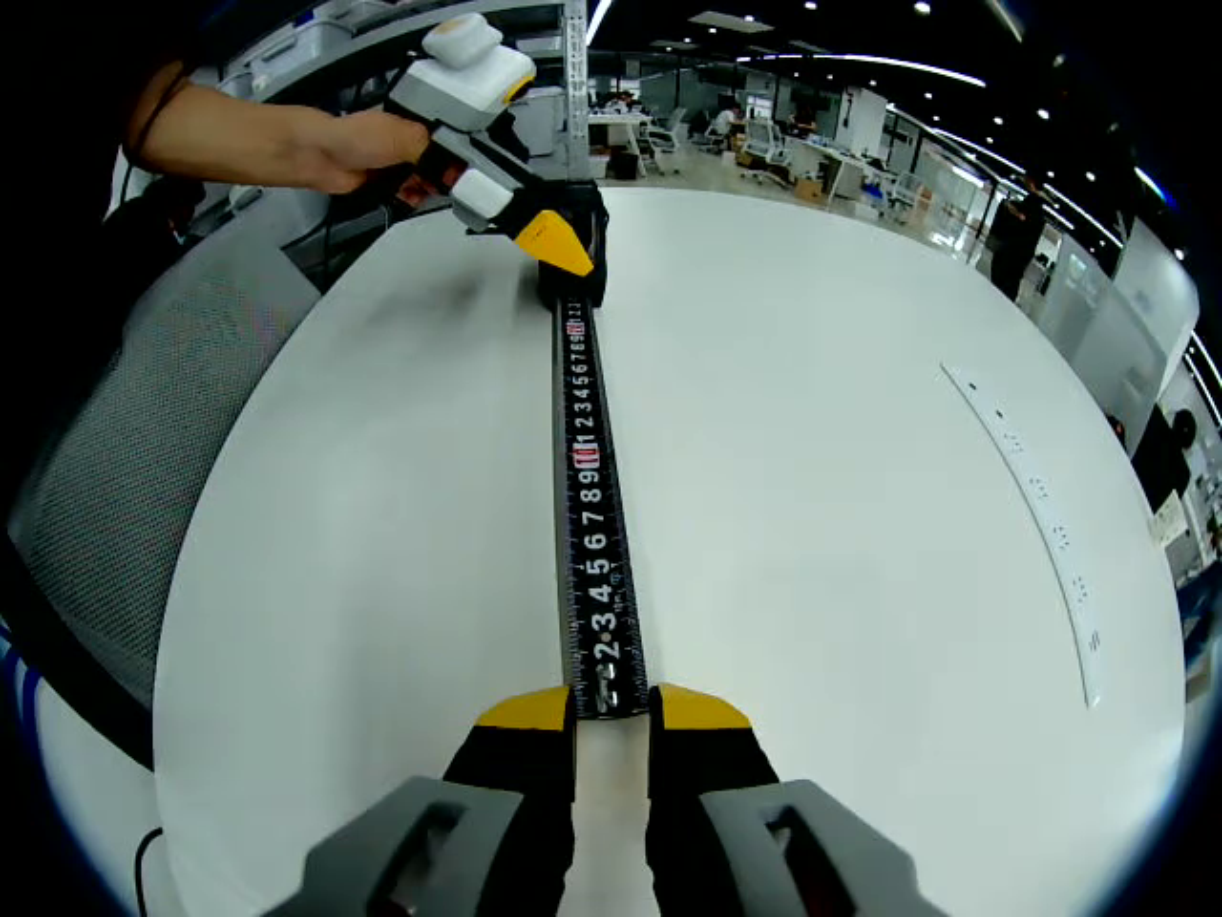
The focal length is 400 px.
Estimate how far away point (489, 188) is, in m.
0.178
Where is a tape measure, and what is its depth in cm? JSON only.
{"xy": [604, 650], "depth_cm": 11.5}
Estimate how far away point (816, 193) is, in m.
3.035
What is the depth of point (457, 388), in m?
0.213
